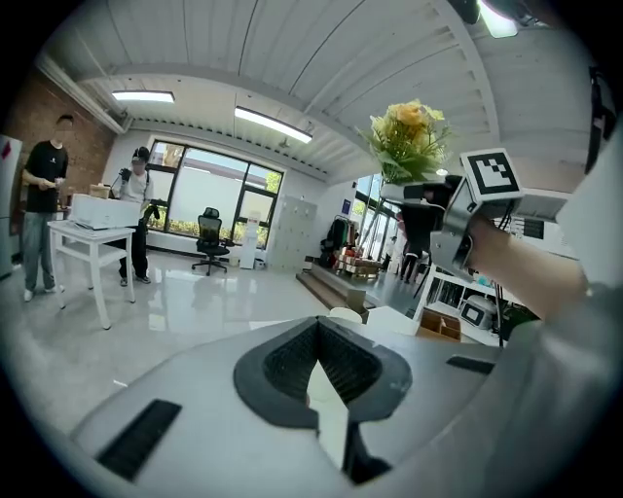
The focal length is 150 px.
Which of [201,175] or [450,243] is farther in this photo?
[201,175]

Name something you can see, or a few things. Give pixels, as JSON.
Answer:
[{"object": "vase", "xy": [343, 314]}]

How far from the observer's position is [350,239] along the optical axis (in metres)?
4.194

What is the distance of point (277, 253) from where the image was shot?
127.44 inches

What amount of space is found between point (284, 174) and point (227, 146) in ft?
5.028

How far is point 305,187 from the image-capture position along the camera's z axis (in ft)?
12.319

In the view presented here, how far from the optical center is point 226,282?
2.174 metres

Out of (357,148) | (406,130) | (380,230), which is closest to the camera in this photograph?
(406,130)

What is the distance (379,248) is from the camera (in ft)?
16.892

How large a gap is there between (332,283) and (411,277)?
9.138 ft

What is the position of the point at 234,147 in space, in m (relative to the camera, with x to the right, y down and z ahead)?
(-1.796, -2.230, 2.681)

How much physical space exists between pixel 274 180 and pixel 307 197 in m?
0.994

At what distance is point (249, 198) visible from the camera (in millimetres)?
3418

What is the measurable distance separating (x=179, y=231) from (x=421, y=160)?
4141 mm

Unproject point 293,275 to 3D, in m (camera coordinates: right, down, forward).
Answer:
(-0.486, 0.686, 3.375)

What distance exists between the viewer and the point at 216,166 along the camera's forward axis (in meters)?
2.846

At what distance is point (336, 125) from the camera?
181.1 centimetres

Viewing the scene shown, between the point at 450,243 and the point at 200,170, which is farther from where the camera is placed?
the point at 200,170
